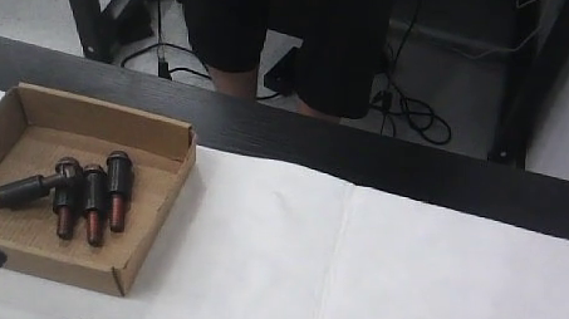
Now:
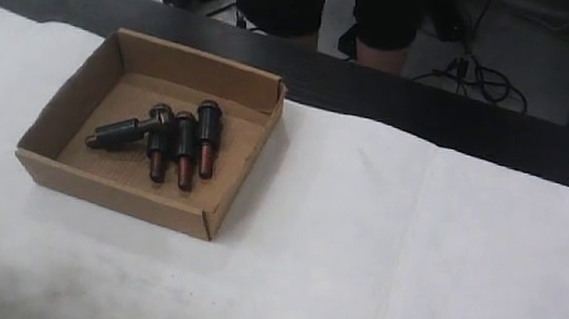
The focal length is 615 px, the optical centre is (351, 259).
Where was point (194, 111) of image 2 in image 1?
[102, 163]
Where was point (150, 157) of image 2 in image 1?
[57, 214]
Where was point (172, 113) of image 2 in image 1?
[80, 167]
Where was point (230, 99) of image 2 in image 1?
[141, 149]
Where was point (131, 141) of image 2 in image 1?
[37, 198]
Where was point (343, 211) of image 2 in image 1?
[263, 256]
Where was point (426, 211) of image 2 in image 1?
[347, 251]
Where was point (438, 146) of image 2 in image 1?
[356, 184]
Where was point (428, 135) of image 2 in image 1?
[346, 174]
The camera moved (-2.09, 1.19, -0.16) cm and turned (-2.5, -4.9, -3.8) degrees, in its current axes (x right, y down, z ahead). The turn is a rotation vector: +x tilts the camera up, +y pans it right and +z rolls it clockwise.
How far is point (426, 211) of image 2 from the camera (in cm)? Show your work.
In image 1: (347, 251)
Lens distortion: small
With the camera's turn undone = (347, 251) rotated by (2.5, 4.9, 3.8) degrees = (401, 226)
Parallax in x = 401 - 426 = -25 px
Pixels from centre = 401 - 351 = 50 px
Depth = (focal length * move right - pixels from centre * move ahead) / parallax = (615 * (-2.09) - 50 * (-0.16)) / (-25) = (-1285.35 - (-8)) / (-25) = -1277.35 / (-25) = 51.1 cm
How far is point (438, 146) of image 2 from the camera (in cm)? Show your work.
In image 1: (356, 184)
Lens distortion: small
With the camera's turn undone = (356, 184) rotated by (2.5, 4.9, 3.8) degrees = (415, 158)
Parallax in x = 415 - 438 = -23 px
Pixels from centre = 415 - 351 = 64 px
Depth = (focal length * move right - pixels from centre * move ahead) / parallax = (615 * (-2.09) - 64 * (-0.16)) / (-23) = (-1285.35 - (-10.24)) / (-23) = -1275.11 / (-23) = 55.4 cm
